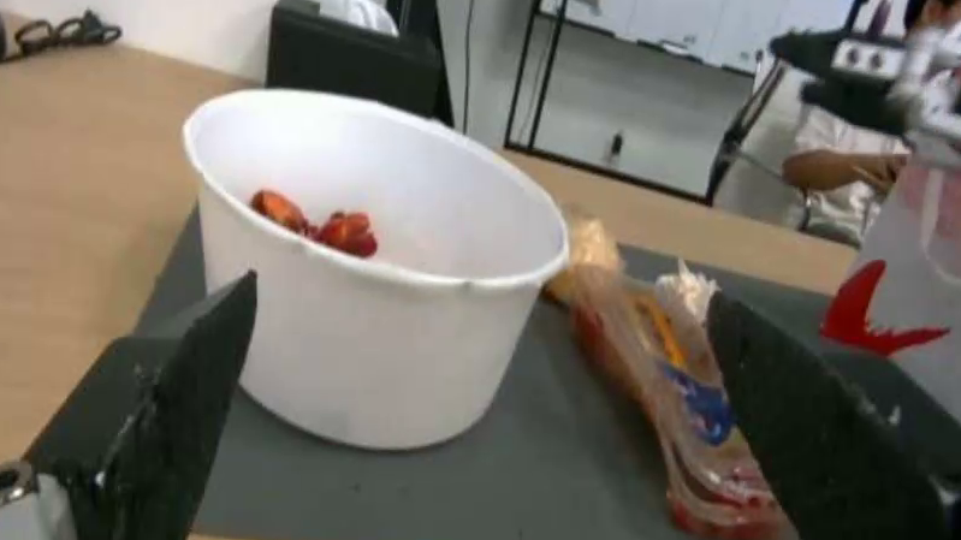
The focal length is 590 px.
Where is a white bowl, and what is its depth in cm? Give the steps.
Pixel: (385, 351)
Opposite edges: (201, 184), (512, 352)
Size in pixels = √((512 − 201)² + (352 − 184)²) = 353 px
True size ≈ 17.8 cm
Distance = focal length × true size / size in pixels = 590 × 17.8 / 353 = 29.8 cm
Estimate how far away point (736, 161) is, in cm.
230.3
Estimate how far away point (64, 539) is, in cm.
7.1
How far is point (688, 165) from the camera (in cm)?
337.6
